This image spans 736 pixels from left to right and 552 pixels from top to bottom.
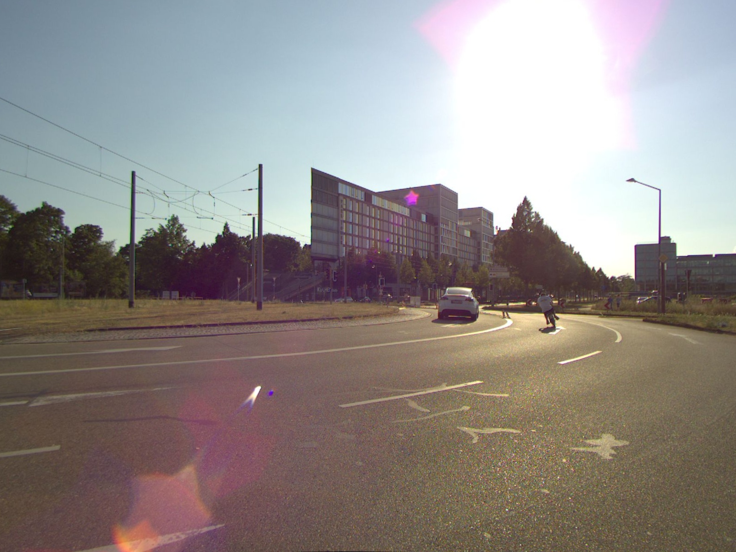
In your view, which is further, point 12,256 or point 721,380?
point 12,256

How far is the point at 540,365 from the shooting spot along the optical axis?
351 inches

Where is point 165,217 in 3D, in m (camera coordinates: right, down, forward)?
(-31.98, -8.81, 70.44)

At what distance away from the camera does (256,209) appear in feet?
91.3

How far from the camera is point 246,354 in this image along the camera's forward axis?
9237 millimetres

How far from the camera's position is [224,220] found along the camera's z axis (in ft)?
241

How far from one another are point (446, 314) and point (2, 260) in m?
79.8

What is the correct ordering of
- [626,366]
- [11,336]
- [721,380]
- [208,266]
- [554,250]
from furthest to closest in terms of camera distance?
[208,266] → [554,250] → [11,336] → [626,366] → [721,380]

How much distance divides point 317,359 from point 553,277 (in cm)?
7147

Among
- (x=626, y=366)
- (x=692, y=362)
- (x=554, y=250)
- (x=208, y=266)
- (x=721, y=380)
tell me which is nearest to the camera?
(x=721, y=380)

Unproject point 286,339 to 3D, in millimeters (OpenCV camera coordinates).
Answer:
(-2166, 1637, 11993)

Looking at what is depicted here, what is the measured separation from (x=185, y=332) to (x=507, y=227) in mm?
58106

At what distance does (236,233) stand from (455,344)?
6754cm

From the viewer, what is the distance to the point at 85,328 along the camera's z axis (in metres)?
12.8

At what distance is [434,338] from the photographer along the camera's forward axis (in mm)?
12758

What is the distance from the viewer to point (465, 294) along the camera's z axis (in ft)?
72.3

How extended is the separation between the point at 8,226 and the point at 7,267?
286 inches

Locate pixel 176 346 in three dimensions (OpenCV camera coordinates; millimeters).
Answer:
(-4413, 1564, 10248)

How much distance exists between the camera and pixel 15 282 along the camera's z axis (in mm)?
71579

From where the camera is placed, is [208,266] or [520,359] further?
[208,266]

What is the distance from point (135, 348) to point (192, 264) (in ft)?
210

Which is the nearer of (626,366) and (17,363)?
(17,363)

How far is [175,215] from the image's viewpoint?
7146 cm
